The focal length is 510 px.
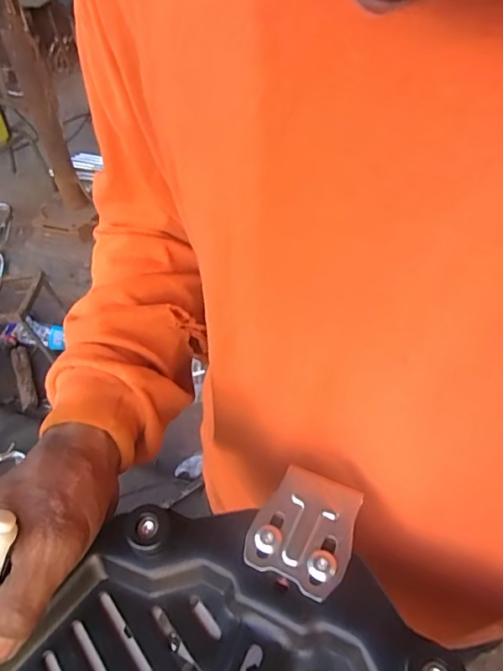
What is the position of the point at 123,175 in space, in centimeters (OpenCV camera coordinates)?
(-8.3, -10.0, 32.2)

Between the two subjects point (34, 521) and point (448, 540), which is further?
point (448, 540)

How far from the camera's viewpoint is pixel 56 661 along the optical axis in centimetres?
22.4

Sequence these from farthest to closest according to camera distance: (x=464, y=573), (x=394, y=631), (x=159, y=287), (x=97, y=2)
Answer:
(x=159, y=287)
(x=464, y=573)
(x=97, y=2)
(x=394, y=631)

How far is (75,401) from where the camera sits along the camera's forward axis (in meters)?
0.277

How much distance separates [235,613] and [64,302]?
187.1 cm

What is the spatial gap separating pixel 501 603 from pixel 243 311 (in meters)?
0.197

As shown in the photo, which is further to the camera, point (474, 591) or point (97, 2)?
point (474, 591)

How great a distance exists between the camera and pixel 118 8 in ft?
0.726

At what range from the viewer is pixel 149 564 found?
9.46 inches

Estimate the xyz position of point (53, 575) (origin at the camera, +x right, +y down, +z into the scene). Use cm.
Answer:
(-9.0, 10.9, 21.7)

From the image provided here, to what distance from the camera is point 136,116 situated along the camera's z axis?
264 mm

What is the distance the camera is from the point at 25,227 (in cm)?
219.0

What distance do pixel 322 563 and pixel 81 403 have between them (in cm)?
14.9

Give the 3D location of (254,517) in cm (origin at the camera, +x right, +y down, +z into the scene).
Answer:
(0.0, 9.0, 24.9)

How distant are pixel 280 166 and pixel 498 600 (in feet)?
0.779

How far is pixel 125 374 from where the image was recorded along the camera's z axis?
0.291 metres

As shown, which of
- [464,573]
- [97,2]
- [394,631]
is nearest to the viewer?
[394,631]

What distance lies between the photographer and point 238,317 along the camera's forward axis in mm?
250

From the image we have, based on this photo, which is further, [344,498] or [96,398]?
[96,398]

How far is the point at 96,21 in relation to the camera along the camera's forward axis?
238 millimetres

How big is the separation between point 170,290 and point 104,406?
0.330 ft

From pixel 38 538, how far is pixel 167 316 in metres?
0.155
